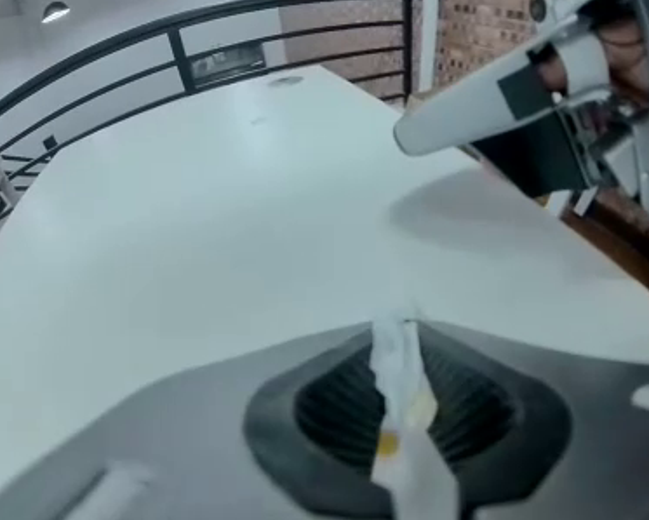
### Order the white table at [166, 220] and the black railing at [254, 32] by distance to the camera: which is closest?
white table

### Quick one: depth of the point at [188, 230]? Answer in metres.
0.202

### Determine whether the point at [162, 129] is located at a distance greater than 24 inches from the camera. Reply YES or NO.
NO

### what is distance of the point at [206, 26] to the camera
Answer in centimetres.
365.4

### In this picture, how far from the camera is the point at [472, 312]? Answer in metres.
0.121

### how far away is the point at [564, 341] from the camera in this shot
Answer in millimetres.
97

